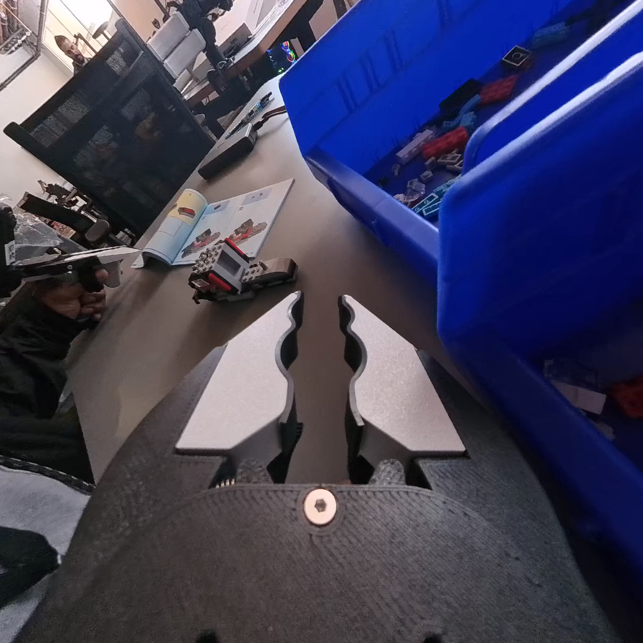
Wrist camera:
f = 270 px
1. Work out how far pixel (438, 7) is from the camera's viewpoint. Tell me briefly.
Approximately 0.208 m.
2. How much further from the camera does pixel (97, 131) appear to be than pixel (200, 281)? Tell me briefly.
About 0.515 m.
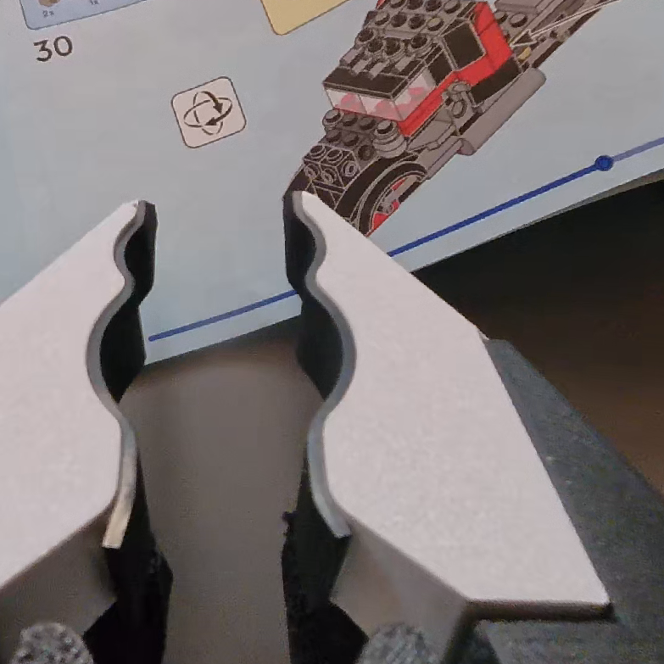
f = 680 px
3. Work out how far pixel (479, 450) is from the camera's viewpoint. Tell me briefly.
Approximately 0.084 m.
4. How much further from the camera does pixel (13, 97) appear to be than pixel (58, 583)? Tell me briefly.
About 0.094 m.
